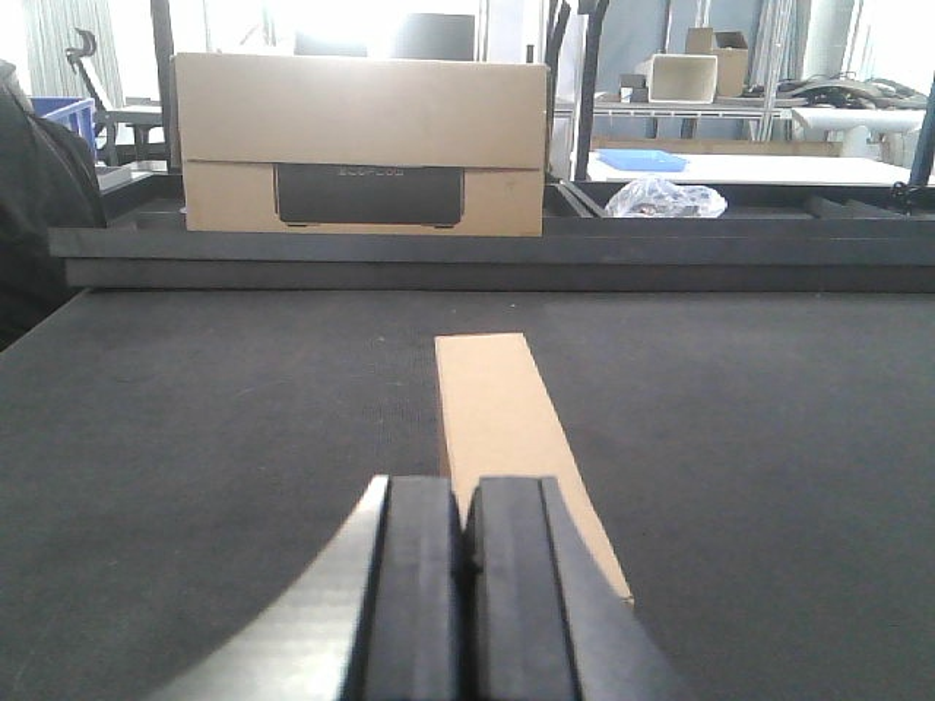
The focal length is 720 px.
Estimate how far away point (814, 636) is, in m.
0.416
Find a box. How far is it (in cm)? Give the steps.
Position in the image: (323, 145)
Edge pixels: (181, 141), (543, 149)
Size in the image = sqrt((543 - 181)^2 + (149 - 141)^2) = 362 px
Actual size: about 46.2 cm
Depth = focal length * actual size / size in the image = 720 * 46.2 / 362 = 91.9 cm
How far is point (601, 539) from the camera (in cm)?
29.9
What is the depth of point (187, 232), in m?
0.909
